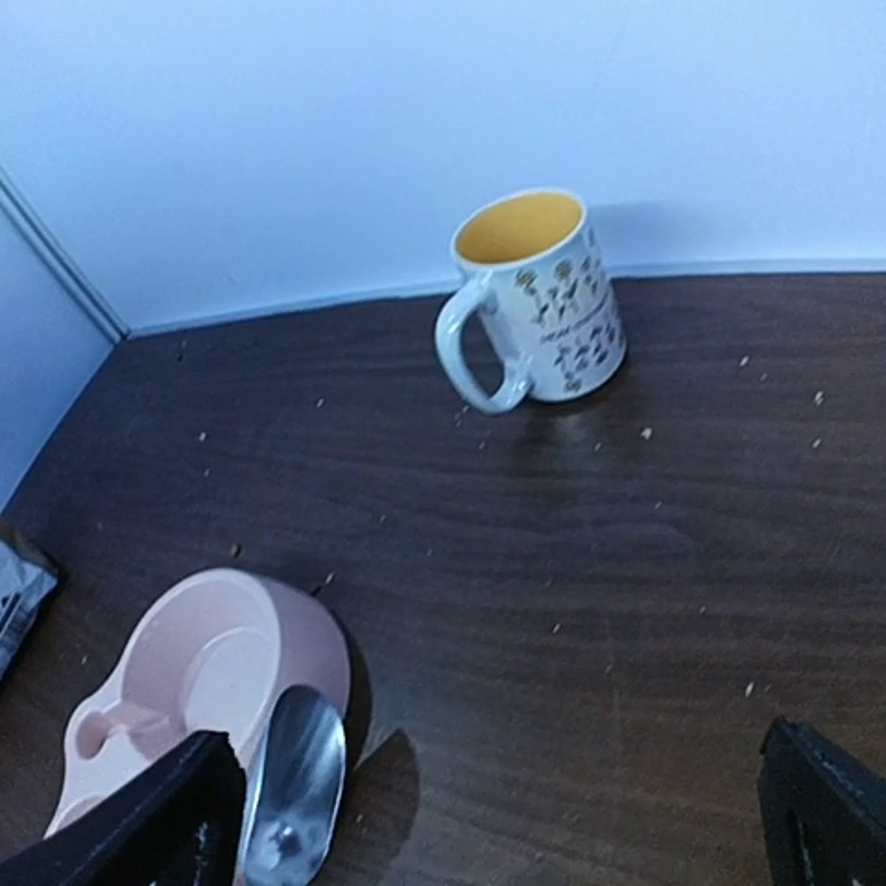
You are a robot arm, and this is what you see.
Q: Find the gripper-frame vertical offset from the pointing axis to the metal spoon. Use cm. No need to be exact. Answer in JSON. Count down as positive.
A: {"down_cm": 17}
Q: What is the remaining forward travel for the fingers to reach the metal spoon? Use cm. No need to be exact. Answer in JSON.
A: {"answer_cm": 12}
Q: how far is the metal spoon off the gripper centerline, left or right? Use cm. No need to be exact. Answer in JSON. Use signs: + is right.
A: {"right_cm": -10}
